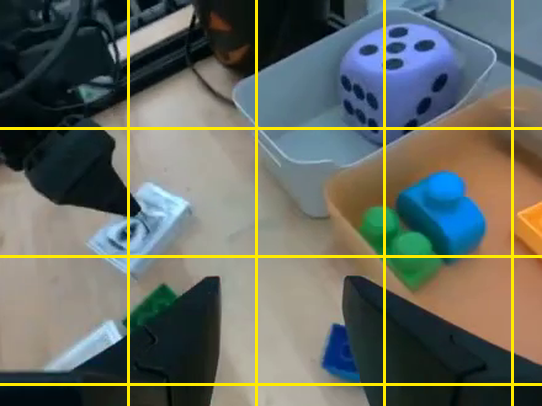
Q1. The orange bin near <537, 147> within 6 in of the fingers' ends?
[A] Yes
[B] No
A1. [B]

